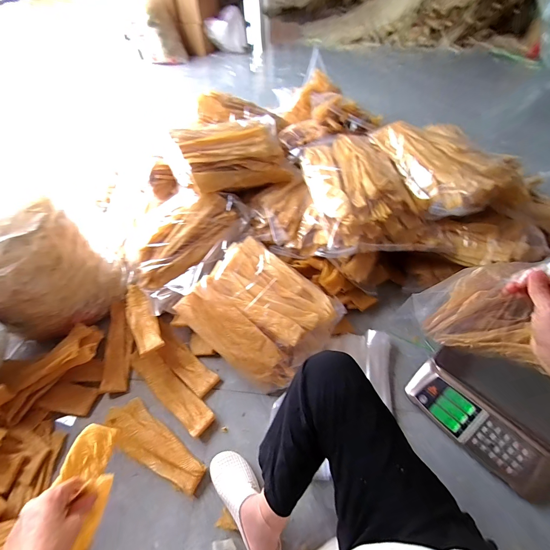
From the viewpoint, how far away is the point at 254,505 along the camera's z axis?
60.3 centimetres

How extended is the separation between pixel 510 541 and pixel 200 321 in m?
0.876

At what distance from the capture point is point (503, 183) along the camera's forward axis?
32.23 inches

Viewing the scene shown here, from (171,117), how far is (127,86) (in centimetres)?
80.5

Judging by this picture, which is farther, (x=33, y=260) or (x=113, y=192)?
(x=113, y=192)

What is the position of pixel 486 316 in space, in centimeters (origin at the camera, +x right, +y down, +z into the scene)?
(39.4, 7.7, 53.2)

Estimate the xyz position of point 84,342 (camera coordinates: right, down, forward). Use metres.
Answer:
(-0.565, 0.201, 0.849)

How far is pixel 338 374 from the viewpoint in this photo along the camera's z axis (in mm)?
518

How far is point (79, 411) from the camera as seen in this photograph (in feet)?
2.719

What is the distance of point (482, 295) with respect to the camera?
1.683 feet

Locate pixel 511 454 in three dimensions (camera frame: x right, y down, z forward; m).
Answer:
(0.560, 0.425, 0.678)

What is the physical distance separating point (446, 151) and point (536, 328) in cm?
70.4

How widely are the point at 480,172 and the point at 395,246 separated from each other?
0.951ft

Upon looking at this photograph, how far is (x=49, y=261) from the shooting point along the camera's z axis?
0.819 meters

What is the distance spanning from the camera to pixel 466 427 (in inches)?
28.80

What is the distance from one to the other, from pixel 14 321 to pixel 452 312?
115.1cm

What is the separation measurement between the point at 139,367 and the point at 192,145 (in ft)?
2.468

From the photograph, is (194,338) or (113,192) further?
(113,192)

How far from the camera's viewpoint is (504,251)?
2.675 ft

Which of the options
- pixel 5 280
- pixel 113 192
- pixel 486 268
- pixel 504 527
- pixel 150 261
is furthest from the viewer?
pixel 113 192

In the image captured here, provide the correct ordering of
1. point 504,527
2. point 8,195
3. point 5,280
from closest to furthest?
point 504,527 < point 5,280 < point 8,195

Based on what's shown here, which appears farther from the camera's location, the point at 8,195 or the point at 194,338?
the point at 8,195

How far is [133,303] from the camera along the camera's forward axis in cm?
98.0
